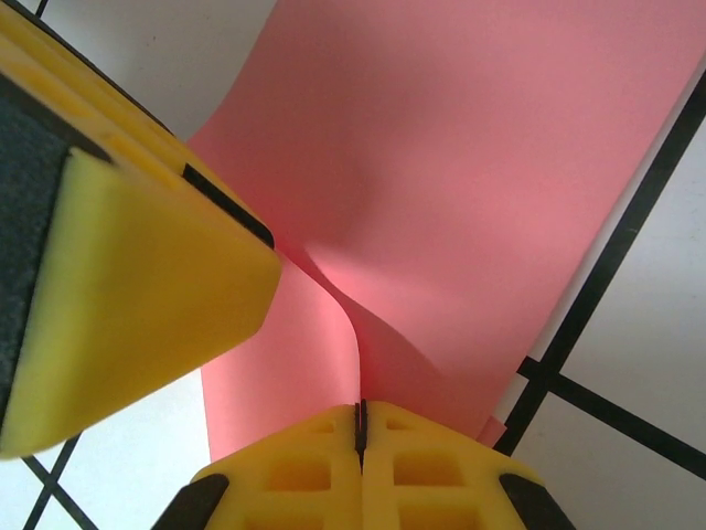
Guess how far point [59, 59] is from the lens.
Approximately 68 mm.
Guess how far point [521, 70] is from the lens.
Approximately 93 mm.
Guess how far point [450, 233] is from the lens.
Approximately 95 mm.
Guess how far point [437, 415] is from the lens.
Approximately 91 mm.
